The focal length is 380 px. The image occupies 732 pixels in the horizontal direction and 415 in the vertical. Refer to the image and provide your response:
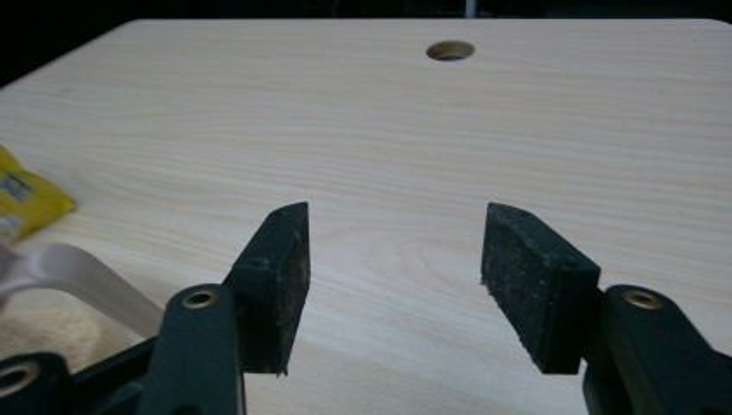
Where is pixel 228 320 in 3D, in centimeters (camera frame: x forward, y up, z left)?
(6.1, -1.8, 2.2)

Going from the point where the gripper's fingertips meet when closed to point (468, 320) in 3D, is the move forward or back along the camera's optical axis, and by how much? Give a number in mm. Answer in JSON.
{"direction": "forward", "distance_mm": 76}

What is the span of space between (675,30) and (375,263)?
38.9cm

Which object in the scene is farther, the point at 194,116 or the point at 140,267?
the point at 194,116

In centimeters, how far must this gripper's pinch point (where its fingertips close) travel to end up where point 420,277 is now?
10.4

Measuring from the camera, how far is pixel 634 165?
0.248 meters

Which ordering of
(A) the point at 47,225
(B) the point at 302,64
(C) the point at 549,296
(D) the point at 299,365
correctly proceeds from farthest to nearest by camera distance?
1. (B) the point at 302,64
2. (A) the point at 47,225
3. (D) the point at 299,365
4. (C) the point at 549,296

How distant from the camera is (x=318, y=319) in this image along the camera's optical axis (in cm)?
20.0

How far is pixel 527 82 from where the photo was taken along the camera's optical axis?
1.100 feet

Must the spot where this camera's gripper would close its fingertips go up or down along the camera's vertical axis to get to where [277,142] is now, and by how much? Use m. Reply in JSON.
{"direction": "up", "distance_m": 0.061}

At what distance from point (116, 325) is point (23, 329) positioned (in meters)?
0.044

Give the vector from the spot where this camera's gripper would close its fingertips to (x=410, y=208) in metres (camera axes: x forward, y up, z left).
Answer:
(0.135, 0.006, -0.021)

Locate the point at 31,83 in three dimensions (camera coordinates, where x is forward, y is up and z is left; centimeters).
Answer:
(48.4, 16.0, 43.2)

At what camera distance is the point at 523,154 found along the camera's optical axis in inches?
10.57

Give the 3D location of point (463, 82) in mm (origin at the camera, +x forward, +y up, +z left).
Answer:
(349, 116, -92)

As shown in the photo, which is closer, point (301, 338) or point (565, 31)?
point (301, 338)

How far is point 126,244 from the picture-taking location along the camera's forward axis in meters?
0.257

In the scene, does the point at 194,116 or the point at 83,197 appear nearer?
the point at 83,197

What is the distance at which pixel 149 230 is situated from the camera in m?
0.263

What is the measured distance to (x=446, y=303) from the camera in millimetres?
196

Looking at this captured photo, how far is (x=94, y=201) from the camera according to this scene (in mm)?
295

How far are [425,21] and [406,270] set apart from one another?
14.30 inches

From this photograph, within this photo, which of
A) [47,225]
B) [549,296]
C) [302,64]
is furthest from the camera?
[302,64]

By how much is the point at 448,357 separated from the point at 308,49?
390 millimetres

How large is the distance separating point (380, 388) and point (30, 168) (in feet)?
1.231

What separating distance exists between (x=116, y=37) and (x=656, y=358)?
72.9 centimetres

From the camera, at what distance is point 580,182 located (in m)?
0.243
